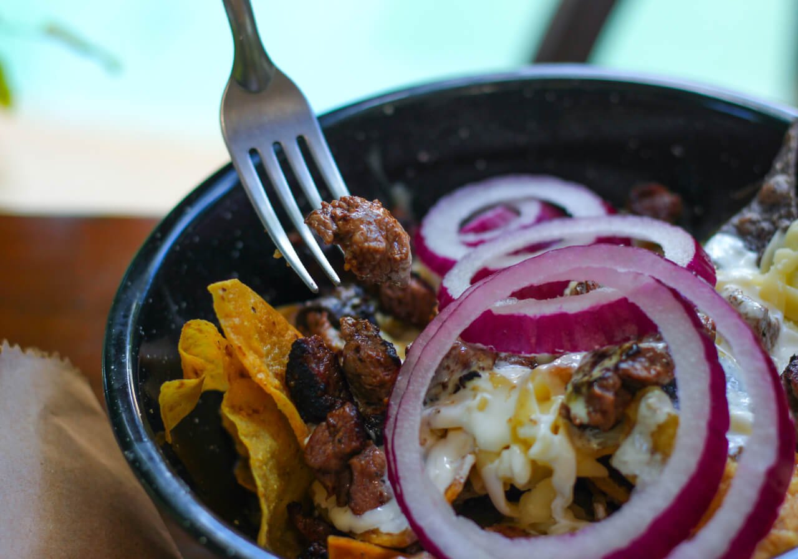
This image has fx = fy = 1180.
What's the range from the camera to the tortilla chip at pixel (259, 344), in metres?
0.300 metres.

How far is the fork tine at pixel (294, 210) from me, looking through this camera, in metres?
0.311 metres.

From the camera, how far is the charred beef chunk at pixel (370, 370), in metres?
0.287 metres.

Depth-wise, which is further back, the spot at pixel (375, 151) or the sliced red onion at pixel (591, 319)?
The spot at pixel (375, 151).

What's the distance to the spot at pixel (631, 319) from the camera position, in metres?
0.272 metres.

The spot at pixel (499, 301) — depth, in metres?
0.285 metres.

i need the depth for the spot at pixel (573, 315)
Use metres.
0.274 metres.

